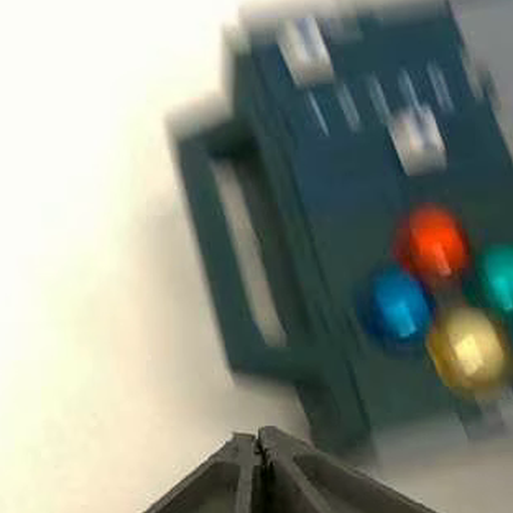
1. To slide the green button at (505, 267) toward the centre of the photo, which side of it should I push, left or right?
Right
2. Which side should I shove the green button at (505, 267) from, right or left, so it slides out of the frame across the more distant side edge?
Right
